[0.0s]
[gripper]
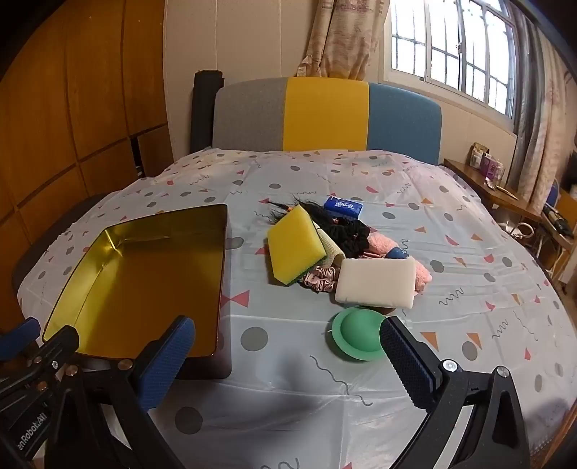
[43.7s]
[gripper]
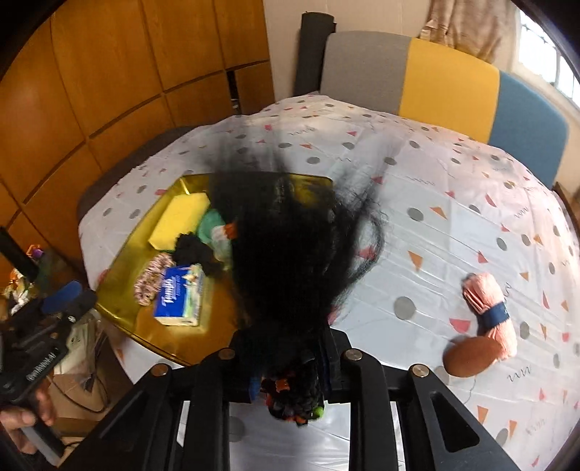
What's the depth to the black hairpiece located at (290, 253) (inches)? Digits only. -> 3.7
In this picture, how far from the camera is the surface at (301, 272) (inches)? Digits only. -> 3.7
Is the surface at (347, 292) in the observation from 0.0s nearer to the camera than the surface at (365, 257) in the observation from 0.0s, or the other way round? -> surface at (347, 292) in the observation from 0.0s
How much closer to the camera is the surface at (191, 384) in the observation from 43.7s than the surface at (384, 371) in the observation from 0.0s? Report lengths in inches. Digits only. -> 5.3
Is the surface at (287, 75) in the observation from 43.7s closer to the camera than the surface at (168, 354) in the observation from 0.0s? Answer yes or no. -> no
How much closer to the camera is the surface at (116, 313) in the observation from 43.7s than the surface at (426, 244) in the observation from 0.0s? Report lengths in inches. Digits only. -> 4.9
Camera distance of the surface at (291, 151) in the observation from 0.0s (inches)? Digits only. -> 35.8
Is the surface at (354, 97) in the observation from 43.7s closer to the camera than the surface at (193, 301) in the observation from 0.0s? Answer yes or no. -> no
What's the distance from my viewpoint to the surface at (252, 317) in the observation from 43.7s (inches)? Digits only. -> 3.8
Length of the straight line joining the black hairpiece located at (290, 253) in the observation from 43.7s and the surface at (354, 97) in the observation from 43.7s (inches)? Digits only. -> 37.7
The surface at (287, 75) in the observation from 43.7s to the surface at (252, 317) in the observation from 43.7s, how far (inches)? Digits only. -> 59.7
